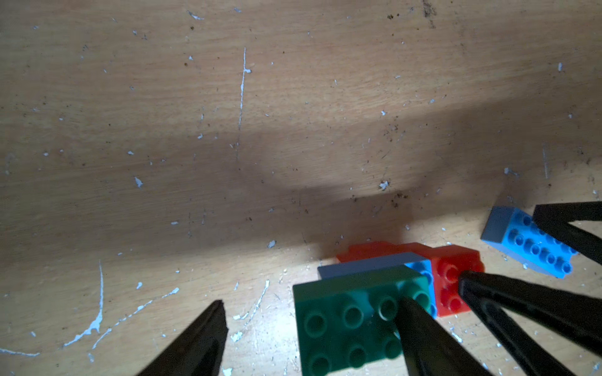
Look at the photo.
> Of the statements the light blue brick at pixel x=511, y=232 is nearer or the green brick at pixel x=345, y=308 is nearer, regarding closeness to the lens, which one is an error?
the light blue brick is nearer
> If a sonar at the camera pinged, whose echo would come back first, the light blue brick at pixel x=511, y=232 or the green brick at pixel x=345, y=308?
the green brick
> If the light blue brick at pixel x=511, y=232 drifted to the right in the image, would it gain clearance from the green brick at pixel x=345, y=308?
yes
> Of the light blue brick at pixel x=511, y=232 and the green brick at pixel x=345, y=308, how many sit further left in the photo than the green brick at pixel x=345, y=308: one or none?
none
